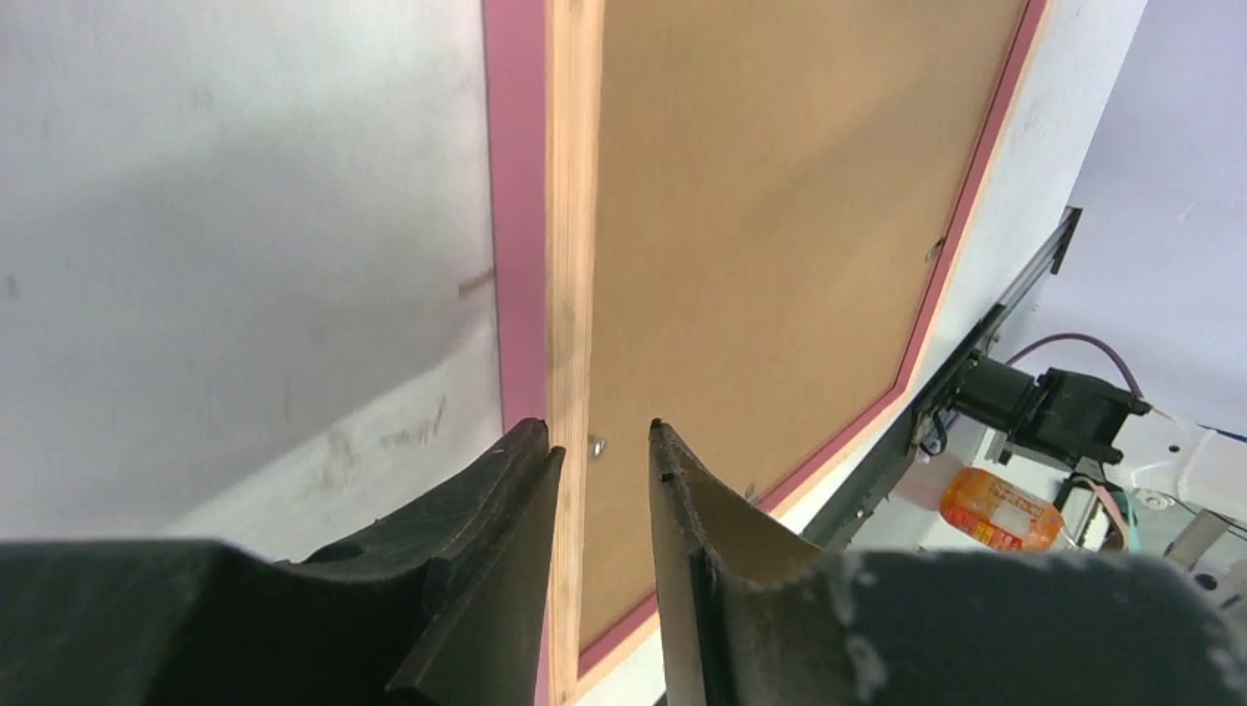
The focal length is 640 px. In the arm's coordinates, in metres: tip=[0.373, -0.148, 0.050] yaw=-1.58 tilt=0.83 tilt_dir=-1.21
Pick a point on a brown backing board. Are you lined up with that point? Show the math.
Brown backing board: pixel (794, 109)
Spot straight below the gripper: (505, 369)
Offset right in the picture ≈ 0.129 m
Offset up in the picture ≈ 0.045 m
Picture right, in the arm's axes = (cos(yaw), sin(yaw)) = (cos(-1.58), sin(-1.58)) = (-0.009, -1.000)
Picture up, in the arm's axes = (-sin(yaw), cos(yaw)) = (1.000, -0.009)
Move = offset right * picture right + offset up * picture up = 0.129 * (-0.009, -1.000) + 0.045 * (1.000, -0.009) = (0.044, -0.129) m
New position = tip + move = (0.373, -0.148) + (0.044, -0.129) = (0.417, -0.277) m
Distance to move = sqrt(0.044^2 + (-0.129)^2) = 0.136 m
Lined up (within 0.02 m)? 0.136 >= 0.02, so no
